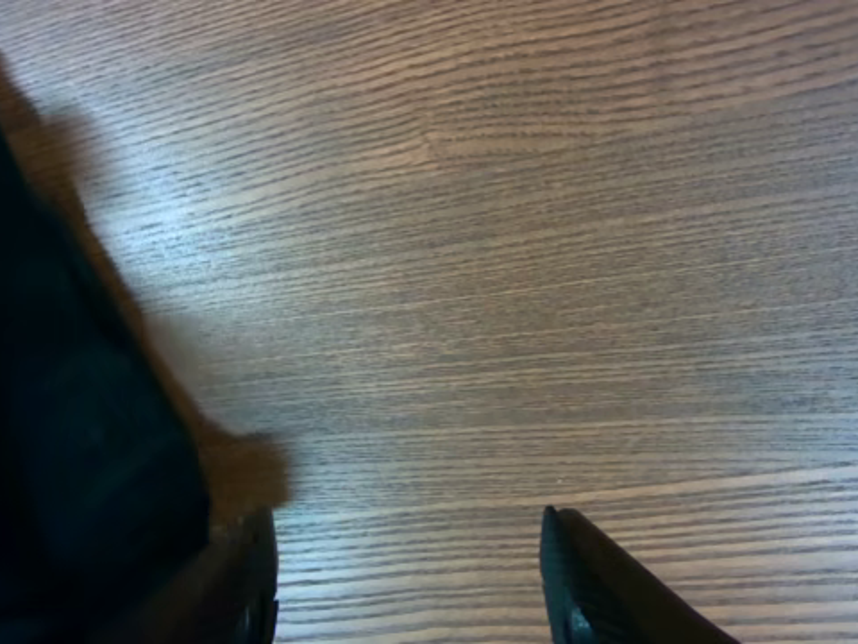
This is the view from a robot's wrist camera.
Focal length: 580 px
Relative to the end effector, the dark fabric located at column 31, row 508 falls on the left.
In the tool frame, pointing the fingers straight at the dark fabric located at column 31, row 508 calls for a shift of 0.156 meters left and 0.092 meters down.
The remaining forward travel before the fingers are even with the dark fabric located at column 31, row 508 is 0.104 meters.
